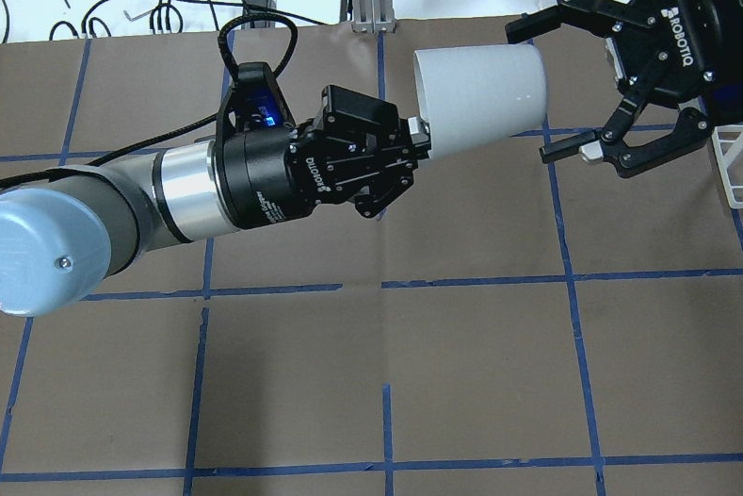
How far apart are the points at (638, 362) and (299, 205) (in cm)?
52.8
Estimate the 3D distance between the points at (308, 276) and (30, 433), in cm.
40.2
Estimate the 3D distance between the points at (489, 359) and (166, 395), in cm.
41.2
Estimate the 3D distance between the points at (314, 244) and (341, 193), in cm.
39.8
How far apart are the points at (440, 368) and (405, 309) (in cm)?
9.2
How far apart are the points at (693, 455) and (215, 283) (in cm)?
63.9
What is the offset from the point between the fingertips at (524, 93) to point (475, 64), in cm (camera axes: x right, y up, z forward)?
-3.8, 1.3, -2.1
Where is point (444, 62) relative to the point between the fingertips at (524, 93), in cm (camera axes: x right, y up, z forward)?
-5.8, 1.4, -2.1
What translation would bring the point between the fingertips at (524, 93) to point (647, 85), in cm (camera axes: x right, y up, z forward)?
6.9, -0.7, -4.0
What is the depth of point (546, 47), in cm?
103.9
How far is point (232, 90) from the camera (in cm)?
53.5
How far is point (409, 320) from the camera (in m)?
0.863
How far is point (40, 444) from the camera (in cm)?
82.1
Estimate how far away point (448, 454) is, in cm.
78.5
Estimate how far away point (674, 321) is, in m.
0.840
